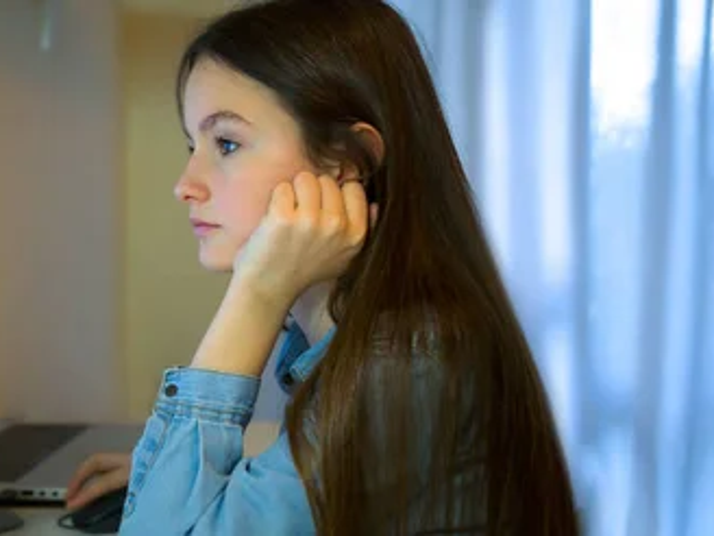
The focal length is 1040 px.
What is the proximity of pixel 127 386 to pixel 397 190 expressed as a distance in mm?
1115

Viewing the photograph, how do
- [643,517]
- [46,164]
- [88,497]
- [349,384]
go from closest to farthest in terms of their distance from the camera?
[349,384] → [88,497] → [46,164] → [643,517]

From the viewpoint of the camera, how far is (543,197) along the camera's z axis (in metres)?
2.07

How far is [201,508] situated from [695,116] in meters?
1.61

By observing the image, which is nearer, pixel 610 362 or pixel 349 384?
pixel 349 384

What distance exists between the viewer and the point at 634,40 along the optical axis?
2.07 meters

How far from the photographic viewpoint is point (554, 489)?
0.83 m

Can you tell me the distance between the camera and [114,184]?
1806 mm

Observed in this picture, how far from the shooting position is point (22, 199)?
1.78 m

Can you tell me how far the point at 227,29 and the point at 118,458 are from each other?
50 cm

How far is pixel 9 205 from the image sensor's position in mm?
1778

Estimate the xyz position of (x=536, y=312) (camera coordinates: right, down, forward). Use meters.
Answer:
(0.36, 0.09, 2.09)

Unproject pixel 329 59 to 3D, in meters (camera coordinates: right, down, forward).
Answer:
(-0.02, -0.16, 0.83)

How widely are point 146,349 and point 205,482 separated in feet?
3.71

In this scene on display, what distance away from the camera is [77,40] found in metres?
1.79

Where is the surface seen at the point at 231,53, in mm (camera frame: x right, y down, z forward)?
(-100, -172, 847)

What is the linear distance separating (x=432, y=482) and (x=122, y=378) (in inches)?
46.0

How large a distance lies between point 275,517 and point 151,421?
134 mm

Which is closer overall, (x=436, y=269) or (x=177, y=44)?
(x=436, y=269)

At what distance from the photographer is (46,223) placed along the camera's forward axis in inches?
70.5

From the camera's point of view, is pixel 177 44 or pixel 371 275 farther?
pixel 177 44

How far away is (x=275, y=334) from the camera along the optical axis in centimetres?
81

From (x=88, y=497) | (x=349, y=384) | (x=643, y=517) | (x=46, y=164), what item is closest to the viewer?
(x=349, y=384)
